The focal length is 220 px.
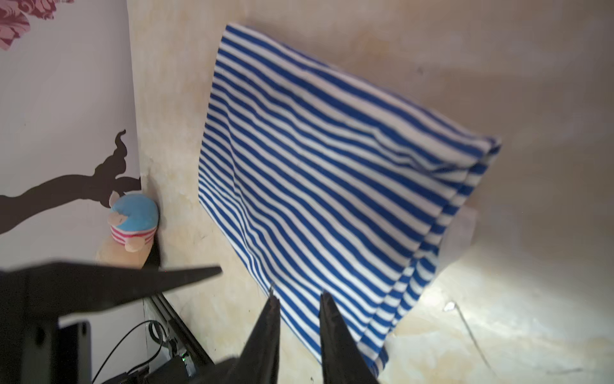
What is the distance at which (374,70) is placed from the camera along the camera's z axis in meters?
0.13

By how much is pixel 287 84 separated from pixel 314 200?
0.263ft

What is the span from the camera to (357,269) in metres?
0.14

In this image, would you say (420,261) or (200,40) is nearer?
(420,261)

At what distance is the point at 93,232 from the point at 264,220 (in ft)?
1.76

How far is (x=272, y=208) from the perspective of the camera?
0.18 metres

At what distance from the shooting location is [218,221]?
24.3 centimetres

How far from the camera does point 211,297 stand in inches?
12.09

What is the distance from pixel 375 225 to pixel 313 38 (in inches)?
5.04

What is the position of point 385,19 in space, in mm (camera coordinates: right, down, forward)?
(50, -88, 123)

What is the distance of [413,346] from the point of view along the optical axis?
0.432ft

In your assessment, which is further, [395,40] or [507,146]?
[395,40]

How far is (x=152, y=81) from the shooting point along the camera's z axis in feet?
1.24

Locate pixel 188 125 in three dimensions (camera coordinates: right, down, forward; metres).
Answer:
(-0.155, -0.076, 0.303)

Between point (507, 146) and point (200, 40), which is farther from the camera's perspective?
point (200, 40)

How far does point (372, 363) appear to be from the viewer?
5.53 inches

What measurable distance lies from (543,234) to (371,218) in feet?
0.23
